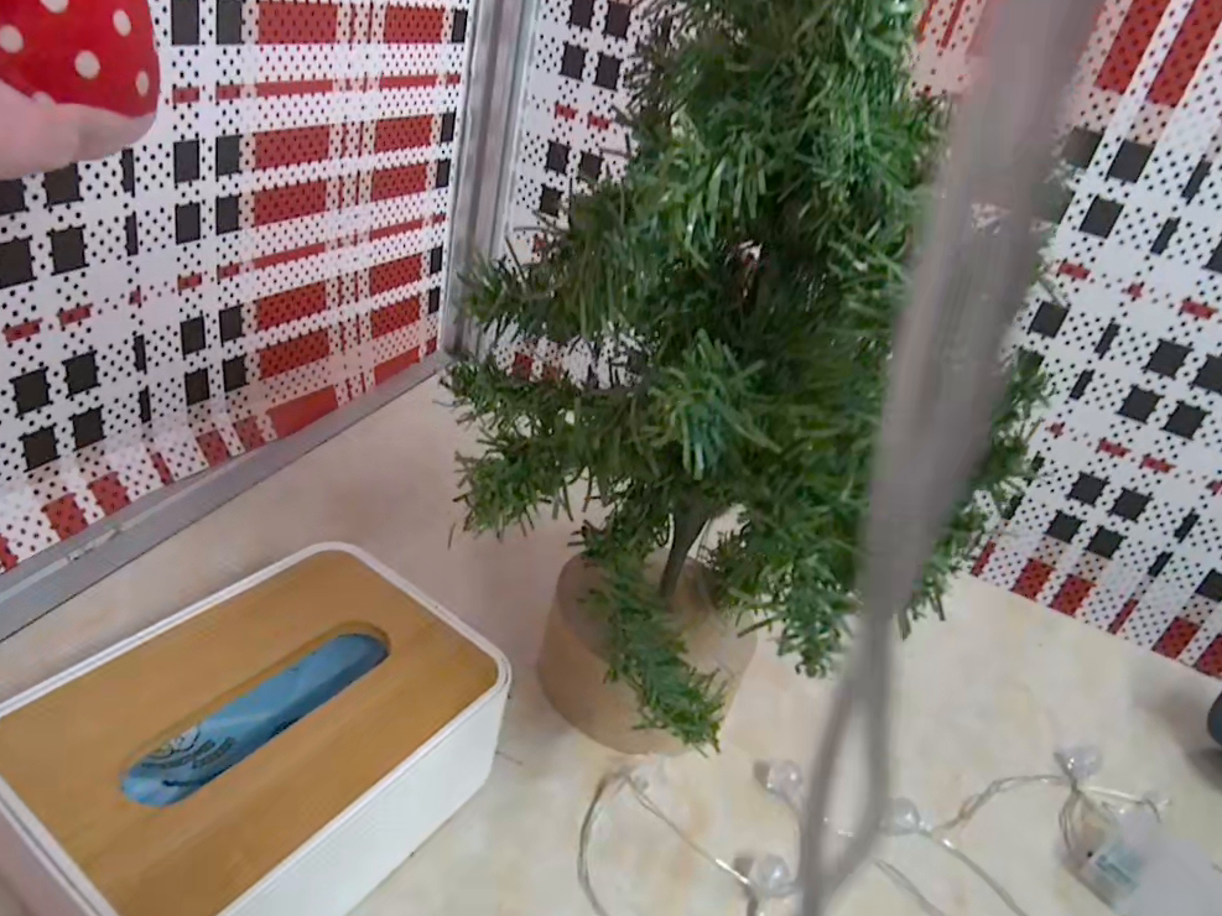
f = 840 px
[request] Give me the longest visible dimension of the wooden lid seen at 177,862.
a: 0.165m
b: 0.257m
c: 0.105m
d: 0.067m
[reply] a
[request] Please tell me the depth of the tree seen at 713,274 as seen from the camera.
a: 0.328m
b: 2.420m
c: 1.244m
d: 0.639m
[reply] a
[request] Quick one: the small battery pack seen at 1150,872 or the wooden lid seen at 177,862, which is farther out from the camera?
a: the small battery pack
b: the wooden lid
[reply] a
[request] Give the 3D distance separating the tree seen at 713,274 and the wooden lid seen at 177,862.
a: 0.276m
b: 0.153m
[reply] a
